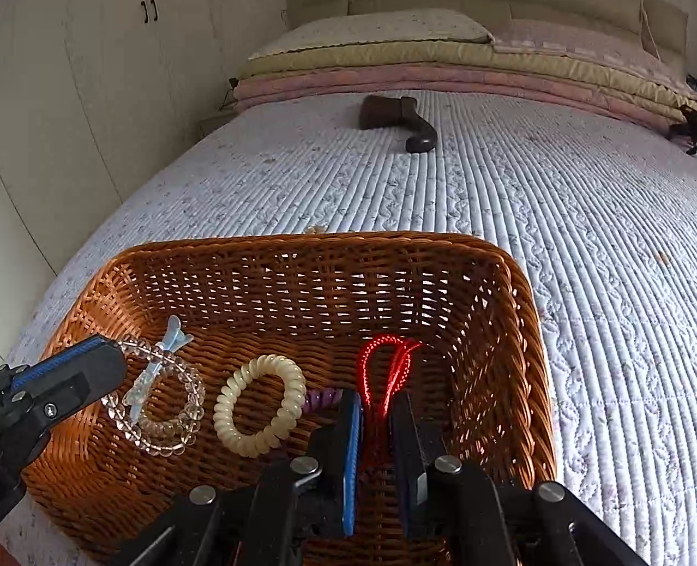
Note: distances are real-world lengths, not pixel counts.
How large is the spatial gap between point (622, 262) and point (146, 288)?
15.82 inches

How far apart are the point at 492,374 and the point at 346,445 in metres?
0.073

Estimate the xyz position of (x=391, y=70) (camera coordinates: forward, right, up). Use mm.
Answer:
(769, 103, 579)

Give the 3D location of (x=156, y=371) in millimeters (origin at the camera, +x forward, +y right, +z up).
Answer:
(176, -119, -51)

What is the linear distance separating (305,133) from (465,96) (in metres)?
0.432

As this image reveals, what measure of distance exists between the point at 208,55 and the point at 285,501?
2.005 metres

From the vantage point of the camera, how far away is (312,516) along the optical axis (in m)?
0.063

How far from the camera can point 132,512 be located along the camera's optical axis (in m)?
0.119

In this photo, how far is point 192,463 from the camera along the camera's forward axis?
0.482 ft

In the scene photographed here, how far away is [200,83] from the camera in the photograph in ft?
4.613

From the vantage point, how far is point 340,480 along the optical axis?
0.072 metres

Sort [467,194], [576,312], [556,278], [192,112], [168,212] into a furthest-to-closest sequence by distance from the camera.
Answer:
1. [192,112]
2. [168,212]
3. [467,194]
4. [556,278]
5. [576,312]

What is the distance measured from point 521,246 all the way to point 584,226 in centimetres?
9.3

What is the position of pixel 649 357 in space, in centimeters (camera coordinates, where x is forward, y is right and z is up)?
(15.7, 20.6, -4.6)

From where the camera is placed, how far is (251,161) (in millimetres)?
492

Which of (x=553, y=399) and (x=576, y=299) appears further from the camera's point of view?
(x=576, y=299)

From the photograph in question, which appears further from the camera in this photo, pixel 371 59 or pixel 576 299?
pixel 371 59

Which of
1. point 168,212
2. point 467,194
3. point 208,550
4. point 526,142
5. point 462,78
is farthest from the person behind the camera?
point 462,78

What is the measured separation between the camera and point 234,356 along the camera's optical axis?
0.195 meters

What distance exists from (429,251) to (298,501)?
132mm

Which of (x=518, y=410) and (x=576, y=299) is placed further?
(x=576, y=299)

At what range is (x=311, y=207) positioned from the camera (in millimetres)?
344

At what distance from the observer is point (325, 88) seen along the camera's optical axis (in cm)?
82.6
